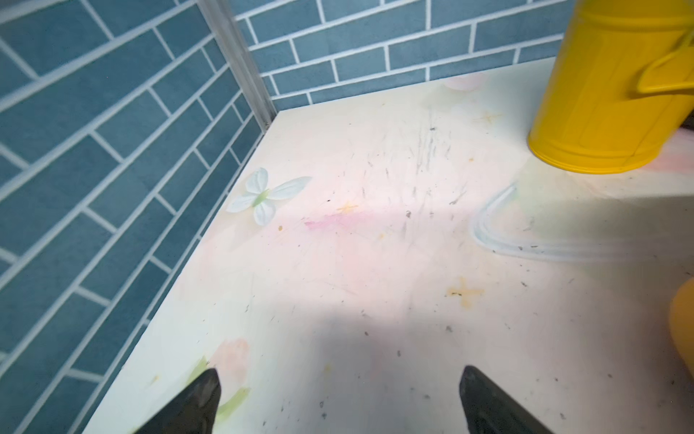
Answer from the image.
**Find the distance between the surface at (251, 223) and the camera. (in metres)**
0.290 m

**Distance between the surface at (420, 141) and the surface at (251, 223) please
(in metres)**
0.224 m

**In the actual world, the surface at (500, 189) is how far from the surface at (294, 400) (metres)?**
0.234 m

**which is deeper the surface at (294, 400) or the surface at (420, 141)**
the surface at (420, 141)

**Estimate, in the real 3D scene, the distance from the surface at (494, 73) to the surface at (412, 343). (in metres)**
0.362 m

